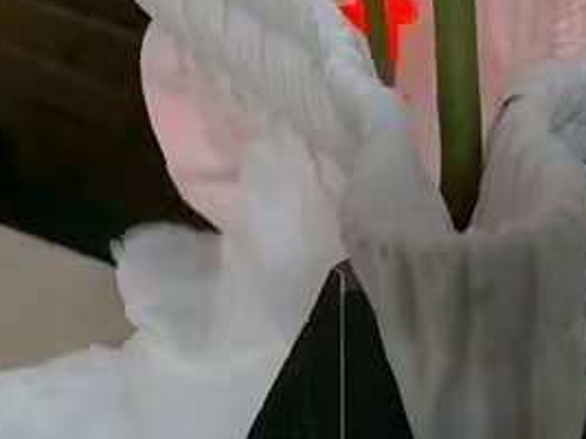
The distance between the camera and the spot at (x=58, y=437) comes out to 13.3 inches.
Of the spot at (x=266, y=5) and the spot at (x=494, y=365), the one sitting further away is the spot at (x=266, y=5).
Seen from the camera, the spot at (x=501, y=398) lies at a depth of 2.4 inches.
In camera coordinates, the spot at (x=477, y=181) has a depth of 3.1 inches.
